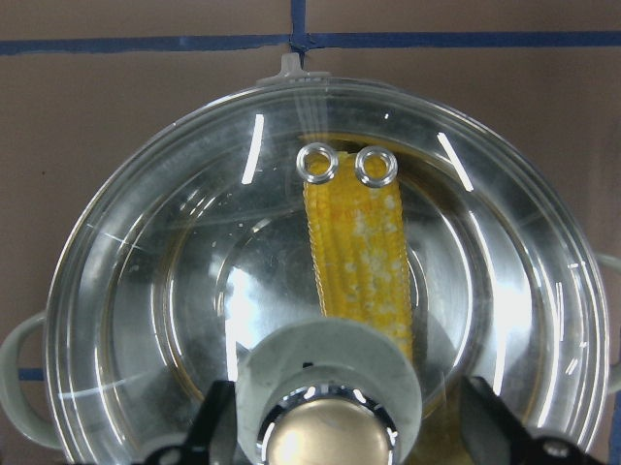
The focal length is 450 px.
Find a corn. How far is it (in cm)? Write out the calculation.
Location: (354, 218)
Edge pixels: (314, 262), (405, 252)
Apparent span = √((405 − 314)² + (262 − 252)²) = 92 px
Real span ≈ 4.9 cm
Distance = focal length × real span ÷ apparent span = 450 × 4.9 ÷ 92 = 24.0 cm
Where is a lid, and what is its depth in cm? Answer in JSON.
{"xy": [186, 263], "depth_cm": 27.8}
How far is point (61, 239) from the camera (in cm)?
32.5
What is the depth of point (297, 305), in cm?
29.3
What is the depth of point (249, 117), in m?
0.19
